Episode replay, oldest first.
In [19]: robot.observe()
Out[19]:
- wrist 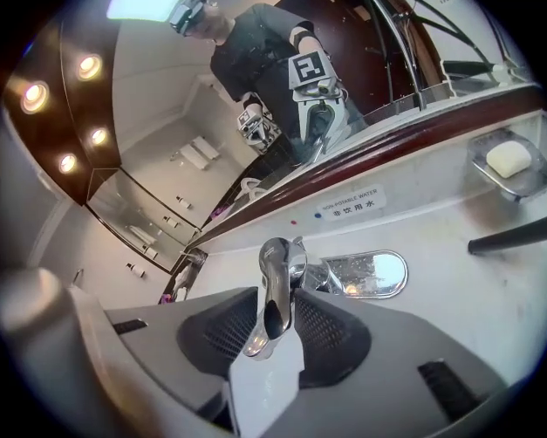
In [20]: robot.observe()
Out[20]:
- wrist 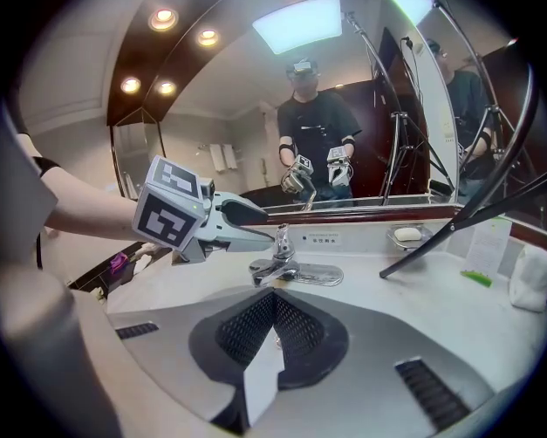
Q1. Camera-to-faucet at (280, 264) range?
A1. Measured from the camera, the faucet at (280, 264) is 28.6 centimeters away.

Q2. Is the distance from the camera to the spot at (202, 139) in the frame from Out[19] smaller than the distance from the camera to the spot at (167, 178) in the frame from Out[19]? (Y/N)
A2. N

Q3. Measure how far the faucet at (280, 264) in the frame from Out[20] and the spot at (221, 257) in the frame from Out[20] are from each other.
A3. The vector from the faucet at (280, 264) in the frame from Out[20] to the spot at (221, 257) in the frame from Out[20] has a length of 31.9 centimeters.

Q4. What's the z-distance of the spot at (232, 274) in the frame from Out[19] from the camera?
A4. The estimated depth of the spot at (232, 274) in the frame from Out[19] from the camera is 41.2 centimeters.

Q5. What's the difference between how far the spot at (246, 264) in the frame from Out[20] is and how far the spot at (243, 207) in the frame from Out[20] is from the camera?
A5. The difference in camera distance, the spot at (246, 264) in the frame from Out[20] minus the spot at (243, 207) in the frame from Out[20], is 19.0 centimeters.

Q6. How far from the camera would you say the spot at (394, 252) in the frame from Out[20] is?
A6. The spot at (394, 252) in the frame from Out[20] has a depth from the camera of 26.4 centimeters.

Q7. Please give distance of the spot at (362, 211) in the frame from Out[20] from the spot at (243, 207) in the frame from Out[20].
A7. The distance separating the spot at (362, 211) in the frame from Out[20] and the spot at (243, 207) in the frame from Out[20] is roughly 27.7 centimeters.

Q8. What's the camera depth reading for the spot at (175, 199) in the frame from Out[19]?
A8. The range from the camera to the spot at (175, 199) in the frame from Out[19] is 118.1 centimeters.

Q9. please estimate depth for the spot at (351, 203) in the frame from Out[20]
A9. From the lens, the spot at (351, 203) in the frame from Out[20] is about 68.5 centimeters away.

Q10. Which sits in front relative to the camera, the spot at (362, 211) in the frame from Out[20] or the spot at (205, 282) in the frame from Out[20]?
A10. Between the spot at (362, 211) in the frame from Out[20] and the spot at (205, 282) in the frame from Out[20], the lens is nearest to the spot at (362, 211) in the frame from Out[20].

